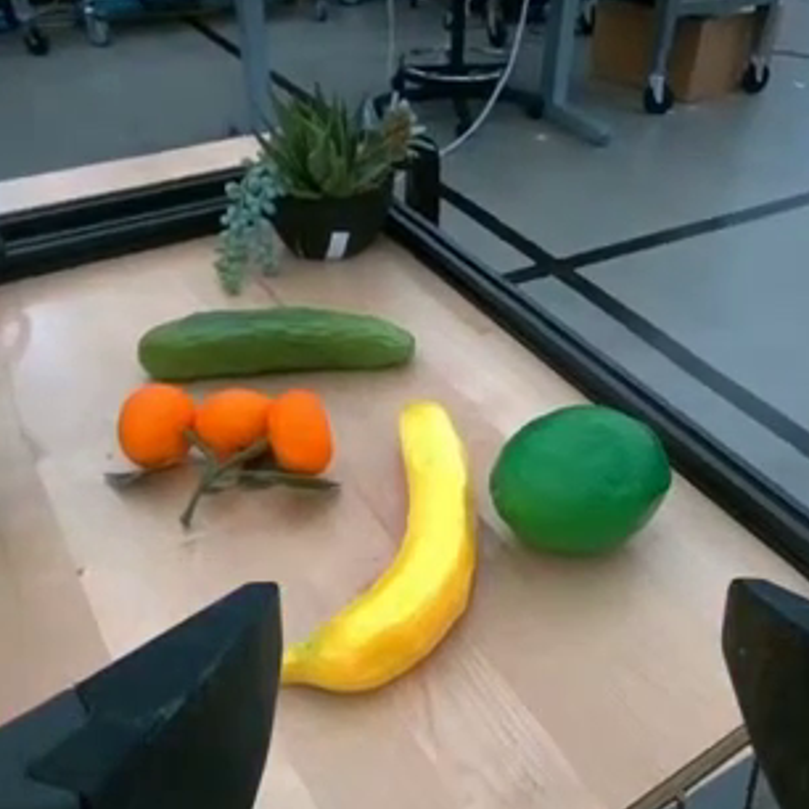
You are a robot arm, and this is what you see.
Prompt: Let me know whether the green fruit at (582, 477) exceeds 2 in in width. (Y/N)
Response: Y.

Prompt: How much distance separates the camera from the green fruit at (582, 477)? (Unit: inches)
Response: 14.9 in.

